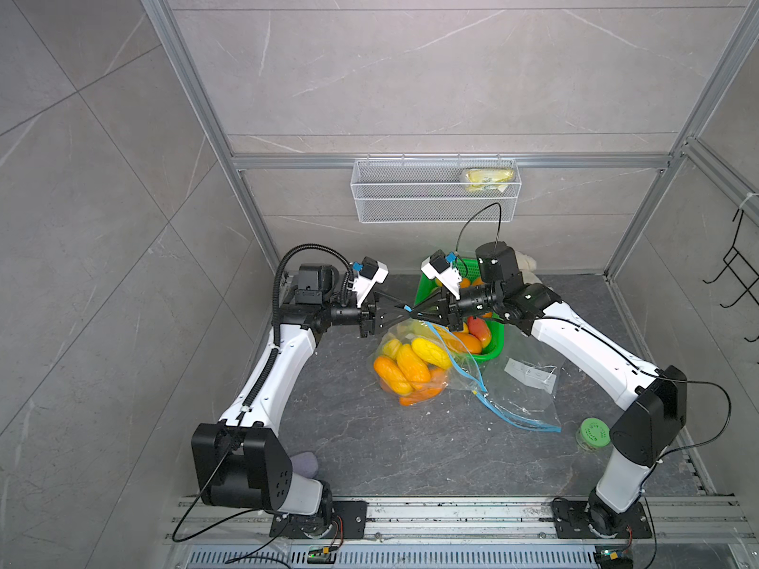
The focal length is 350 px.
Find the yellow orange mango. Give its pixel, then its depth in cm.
(389, 371), 83.5 cm
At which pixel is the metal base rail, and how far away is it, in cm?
(219, 533), 75.1 cm
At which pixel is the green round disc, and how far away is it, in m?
(598, 431), 0.832 m
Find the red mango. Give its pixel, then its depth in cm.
(478, 328), 102.2 cm
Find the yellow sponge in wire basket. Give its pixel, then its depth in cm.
(476, 178), 86.9 cm
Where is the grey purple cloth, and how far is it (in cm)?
(306, 463), 80.4 cm
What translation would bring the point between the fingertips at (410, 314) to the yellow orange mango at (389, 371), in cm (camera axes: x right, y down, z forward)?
-5.9, 14.2, 13.8
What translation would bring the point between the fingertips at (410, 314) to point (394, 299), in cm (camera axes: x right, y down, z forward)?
-3.5, -3.0, 3.1
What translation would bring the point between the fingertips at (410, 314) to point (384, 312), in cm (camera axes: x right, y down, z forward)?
-4.9, -0.6, -3.4
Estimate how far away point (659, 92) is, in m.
0.823
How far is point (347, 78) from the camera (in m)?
0.793
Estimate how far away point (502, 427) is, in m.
0.883
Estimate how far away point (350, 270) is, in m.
0.647
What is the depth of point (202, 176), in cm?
85.8
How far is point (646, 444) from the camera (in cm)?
46.4
